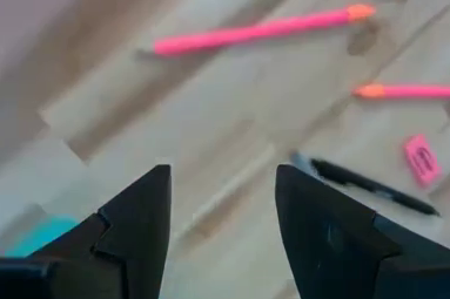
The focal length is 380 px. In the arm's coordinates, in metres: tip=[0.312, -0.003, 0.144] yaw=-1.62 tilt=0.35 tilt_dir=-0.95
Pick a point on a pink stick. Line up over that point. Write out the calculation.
Pink stick: pixel (257, 28)
Where the gripper would land: (146, 116)
Error right in the image ≈ 0.081 m
Error up in the image ≈ 0.061 m
Image right, in the arm's axes = (cos(yaw), sin(yaw)) = (cos(-1.62), sin(-1.62)) = (-0.049, -0.999)
Image up, in the arm's axes = (-sin(yaw), cos(yaw)) = (0.999, -0.049)
Move = error right × image right + error up × image up = 0.081 × (-0.049, -0.999) + 0.061 × (0.999, -0.049) = (0.057, -0.084) m
Target = tip + move = (0.312, -0.003) + (0.057, -0.084) = (0.369, -0.087) m
Distance to move = √(0.057² + (-0.084)²) = 0.102 m
Lined up before moving (within 0.02 m)? 0.102 ≥ 0.02, so no
